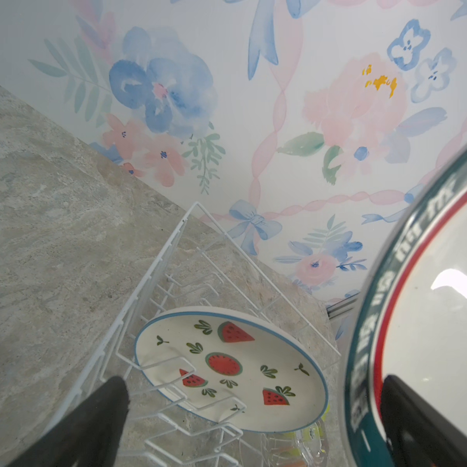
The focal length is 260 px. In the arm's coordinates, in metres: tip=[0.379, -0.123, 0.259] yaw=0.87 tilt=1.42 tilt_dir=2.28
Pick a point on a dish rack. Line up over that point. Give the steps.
Dish rack: at (207, 273)
Spot straight below the gripper: below the picture
Gap right in the picture ≈ 0.137 m
Gap up in the picture ≈ 0.308 m
Picture right, in the arm's axes = (cos(yaw), sin(yaw)) = (cos(0.87), sin(0.87)) = (0.645, 0.764)
Picture up, in the arm's axes = (-sin(yaw), cos(yaw)) = (-0.764, 0.645)
Move = gap right × picture right + gap up × picture up = 0.137 × (0.645, 0.764) + 0.308 × (-0.764, 0.645) = (-0.147, 0.303) m
Goal = tip + move = (0.379, -0.123) + (-0.147, 0.303) = (0.232, 0.180) m
Length of the move = √((-0.147)² + 0.303²) = 0.337 m
Lined up before moving (within 0.02 m)? 0.337 ≥ 0.02, so no
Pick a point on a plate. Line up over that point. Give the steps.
Plate: at (251, 364)
Spot straight below the gripper: below the picture
Gap right in the picture ≈ 0.121 m
Gap up in the picture ≈ 0.093 m
Picture right, in the arm's axes = (cos(yaw), sin(yaw)) = (cos(0.87), sin(0.87)) = (0.645, 0.764)
Picture up, in the arm's axes = (-sin(yaw), cos(yaw)) = (-0.764, 0.645)
Move = gap right × picture right + gap up × picture up = 0.121 × (0.645, 0.764) + 0.093 × (-0.764, 0.645) = (0.007, 0.152) m
Goal = tip + move = (0.379, -0.123) + (0.007, 0.152) = (0.386, 0.029) m
Length of the move = √(0.007² + 0.152²) = 0.152 m
Lined up before moving (within 0.02 m)? 0.152 ≥ 0.02, so no
